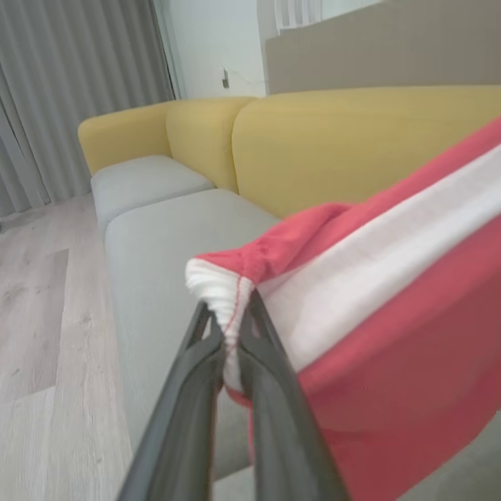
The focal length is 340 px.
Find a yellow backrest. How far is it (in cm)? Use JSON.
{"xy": [329, 145], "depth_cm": 82.8}
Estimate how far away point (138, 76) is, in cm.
314.0
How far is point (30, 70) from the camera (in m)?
2.825
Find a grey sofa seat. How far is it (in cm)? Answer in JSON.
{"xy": [177, 181], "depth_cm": 168.2}
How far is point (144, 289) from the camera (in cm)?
81.2
